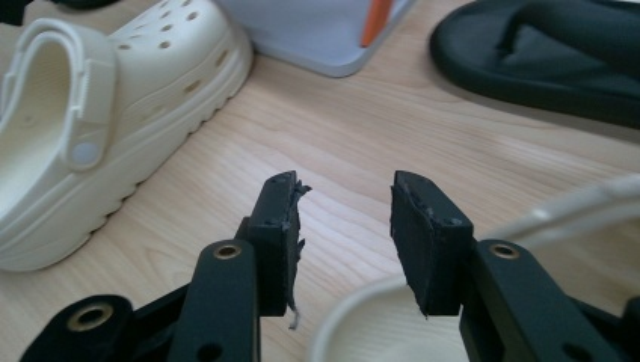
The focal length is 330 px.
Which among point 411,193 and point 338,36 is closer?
point 411,193

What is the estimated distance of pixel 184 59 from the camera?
245 mm

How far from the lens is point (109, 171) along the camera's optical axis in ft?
0.755

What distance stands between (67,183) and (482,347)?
24.6 centimetres

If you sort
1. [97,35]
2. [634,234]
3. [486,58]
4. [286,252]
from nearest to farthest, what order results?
1. [286,252]
2. [634,234]
3. [97,35]
4. [486,58]

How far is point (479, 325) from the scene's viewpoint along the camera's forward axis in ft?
0.225

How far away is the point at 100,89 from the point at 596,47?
0.986 feet

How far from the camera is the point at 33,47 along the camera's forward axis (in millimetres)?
213

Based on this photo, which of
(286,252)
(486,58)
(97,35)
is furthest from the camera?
(486,58)

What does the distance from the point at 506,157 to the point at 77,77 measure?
276 millimetres

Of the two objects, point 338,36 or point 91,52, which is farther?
point 338,36

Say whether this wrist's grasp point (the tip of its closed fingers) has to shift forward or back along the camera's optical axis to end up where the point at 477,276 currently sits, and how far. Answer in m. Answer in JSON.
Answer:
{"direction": "back", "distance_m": 0.044}

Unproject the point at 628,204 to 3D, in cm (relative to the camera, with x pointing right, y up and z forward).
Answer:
(9.8, -0.7, 10.3)

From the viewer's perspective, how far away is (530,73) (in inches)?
9.11

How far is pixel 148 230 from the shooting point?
0.775 feet

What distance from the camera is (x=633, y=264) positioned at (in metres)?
0.177

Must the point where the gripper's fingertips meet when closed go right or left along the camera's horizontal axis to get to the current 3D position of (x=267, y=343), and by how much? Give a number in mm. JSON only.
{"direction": "left", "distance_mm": 38}

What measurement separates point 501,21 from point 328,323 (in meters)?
0.266

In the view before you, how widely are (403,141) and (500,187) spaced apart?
7.1cm

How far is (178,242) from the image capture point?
0.746 feet

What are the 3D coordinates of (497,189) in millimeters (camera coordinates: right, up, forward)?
(115, -6, 211)

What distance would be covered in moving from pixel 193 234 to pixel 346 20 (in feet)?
0.762

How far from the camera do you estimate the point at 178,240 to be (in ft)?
0.748

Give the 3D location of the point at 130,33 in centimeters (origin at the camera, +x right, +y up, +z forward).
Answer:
(-14.3, 11.1, 24.6)

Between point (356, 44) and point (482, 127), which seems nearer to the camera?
point (482, 127)

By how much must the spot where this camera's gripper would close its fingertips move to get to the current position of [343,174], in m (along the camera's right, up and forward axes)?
(0.008, 0.011, 0.122)

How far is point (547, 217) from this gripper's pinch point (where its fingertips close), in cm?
7.3
